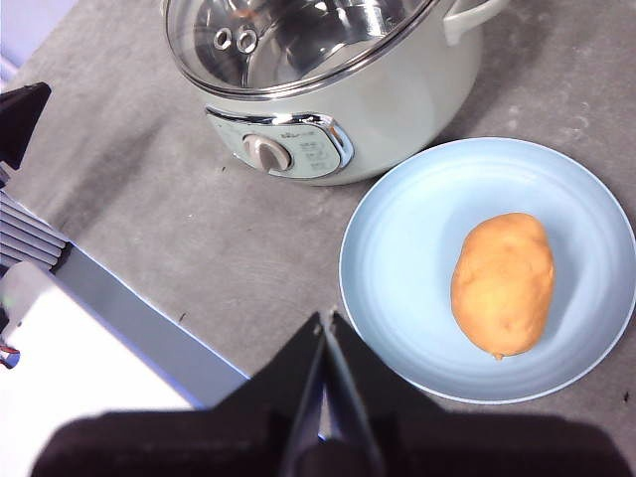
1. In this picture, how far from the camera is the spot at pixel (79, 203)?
Roughly 20.7 inches.
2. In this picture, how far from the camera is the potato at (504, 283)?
Roughly 10.7 inches.
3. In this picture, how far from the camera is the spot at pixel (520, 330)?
Roughly 10.8 inches.
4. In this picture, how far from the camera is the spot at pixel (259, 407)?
Roughly 3.1 inches.
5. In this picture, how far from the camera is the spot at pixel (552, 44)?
Roughly 15.7 inches.
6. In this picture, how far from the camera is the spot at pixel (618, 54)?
Roughly 14.7 inches.
